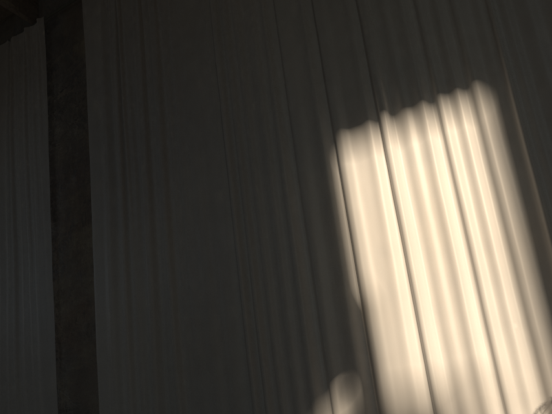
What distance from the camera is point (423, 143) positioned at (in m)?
6.53

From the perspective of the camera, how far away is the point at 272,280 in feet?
23.0

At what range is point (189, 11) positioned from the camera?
8.86m

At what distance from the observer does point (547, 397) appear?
5.24m

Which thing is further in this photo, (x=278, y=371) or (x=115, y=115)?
(x=115, y=115)

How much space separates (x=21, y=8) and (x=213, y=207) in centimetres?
602

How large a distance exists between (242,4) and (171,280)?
4023 mm

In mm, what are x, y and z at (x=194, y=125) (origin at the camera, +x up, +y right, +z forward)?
(1141, -1153, 8216)

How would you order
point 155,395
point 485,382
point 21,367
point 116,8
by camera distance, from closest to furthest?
point 485,382, point 155,395, point 21,367, point 116,8

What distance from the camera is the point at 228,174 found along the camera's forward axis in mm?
7669

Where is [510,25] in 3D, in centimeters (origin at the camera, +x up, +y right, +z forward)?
(191, 249, 639)

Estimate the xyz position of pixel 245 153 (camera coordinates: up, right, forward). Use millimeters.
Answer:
(706, -404, 7719)

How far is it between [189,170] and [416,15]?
3500mm

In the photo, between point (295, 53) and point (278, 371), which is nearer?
point (278, 371)

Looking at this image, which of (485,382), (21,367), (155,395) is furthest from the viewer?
(21,367)

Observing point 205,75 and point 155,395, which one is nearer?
point 155,395

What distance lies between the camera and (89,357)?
836 centimetres

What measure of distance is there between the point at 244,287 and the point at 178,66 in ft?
11.9

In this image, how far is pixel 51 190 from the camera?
31.9ft

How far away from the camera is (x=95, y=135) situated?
30.3ft

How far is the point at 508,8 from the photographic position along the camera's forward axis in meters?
6.46

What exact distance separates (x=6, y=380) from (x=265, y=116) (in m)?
5.97

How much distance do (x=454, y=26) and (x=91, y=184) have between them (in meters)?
5.67
